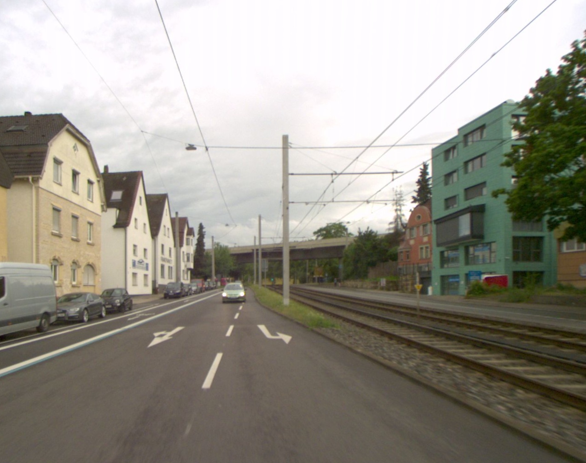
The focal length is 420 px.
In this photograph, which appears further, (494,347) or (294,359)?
(494,347)

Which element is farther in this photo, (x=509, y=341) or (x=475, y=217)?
(x=475, y=217)

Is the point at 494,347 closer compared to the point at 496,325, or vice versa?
the point at 494,347

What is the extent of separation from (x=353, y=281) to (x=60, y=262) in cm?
5861

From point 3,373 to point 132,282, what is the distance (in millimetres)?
34748

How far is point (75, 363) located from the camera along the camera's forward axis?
822 cm

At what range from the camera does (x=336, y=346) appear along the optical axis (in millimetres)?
10144

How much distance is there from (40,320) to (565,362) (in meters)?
14.8

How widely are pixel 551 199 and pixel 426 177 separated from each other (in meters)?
55.8

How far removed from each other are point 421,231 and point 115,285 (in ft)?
150

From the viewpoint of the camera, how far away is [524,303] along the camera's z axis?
3061 cm

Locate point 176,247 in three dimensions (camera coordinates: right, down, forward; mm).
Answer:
(-19971, 2615, 68820)

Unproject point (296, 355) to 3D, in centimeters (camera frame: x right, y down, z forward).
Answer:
(2, 275, 917)

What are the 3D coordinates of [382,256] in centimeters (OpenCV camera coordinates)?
(1412, 454, 7385)

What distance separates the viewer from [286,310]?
1988 cm

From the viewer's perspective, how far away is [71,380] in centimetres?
668

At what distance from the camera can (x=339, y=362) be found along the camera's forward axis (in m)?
8.38

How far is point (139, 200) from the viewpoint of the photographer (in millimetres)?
44086

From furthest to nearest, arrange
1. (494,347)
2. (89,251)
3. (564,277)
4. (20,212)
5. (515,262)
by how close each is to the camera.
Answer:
(515,262)
(564,277)
(89,251)
(20,212)
(494,347)

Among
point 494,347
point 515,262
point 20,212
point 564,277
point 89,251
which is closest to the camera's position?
point 494,347

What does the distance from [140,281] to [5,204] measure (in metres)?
24.2

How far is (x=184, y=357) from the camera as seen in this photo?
908cm

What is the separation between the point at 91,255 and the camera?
30.4m
